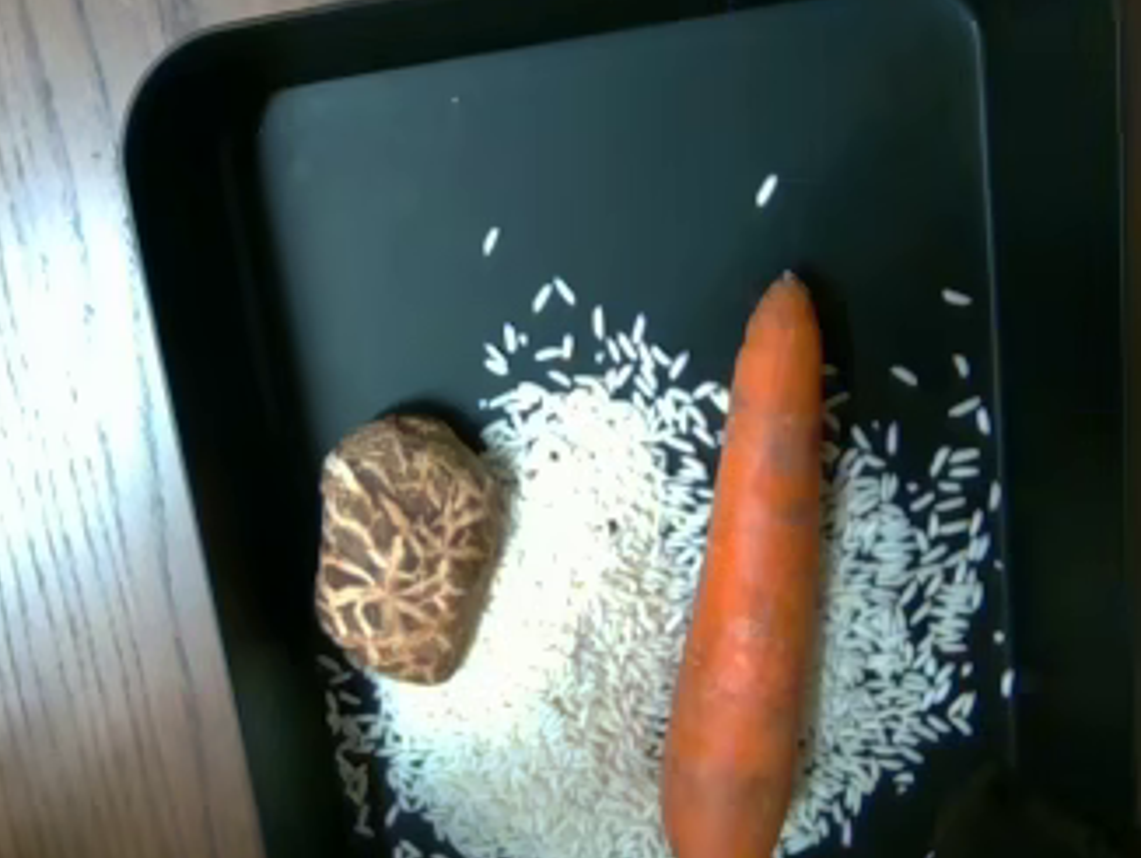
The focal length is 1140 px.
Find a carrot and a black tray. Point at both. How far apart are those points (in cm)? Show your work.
Carrot: pixel (736, 702), depth ≈ 24.9 cm
Black tray: pixel (862, 54), depth ≈ 23.7 cm
Gap across the image ≈ 14.0 cm
Depth gap = 24.9 − 23.7 = 1.2 cm
Straight-line distance = √(gap across the image² + depth gap²) = √(14.0² + 1.2²) = 14.1 cm
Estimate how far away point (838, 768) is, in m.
0.28
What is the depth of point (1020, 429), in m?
0.25
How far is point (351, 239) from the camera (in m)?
0.26
